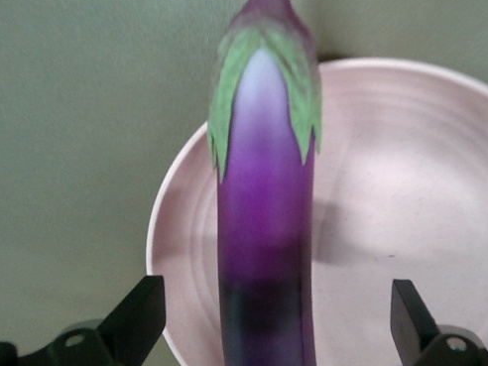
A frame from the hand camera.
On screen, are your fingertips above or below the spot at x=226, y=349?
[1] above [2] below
[1] above
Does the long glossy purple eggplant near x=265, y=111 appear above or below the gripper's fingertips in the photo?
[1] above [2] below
[1] above
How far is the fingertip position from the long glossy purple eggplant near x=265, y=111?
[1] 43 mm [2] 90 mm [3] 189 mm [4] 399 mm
[2] 90 mm
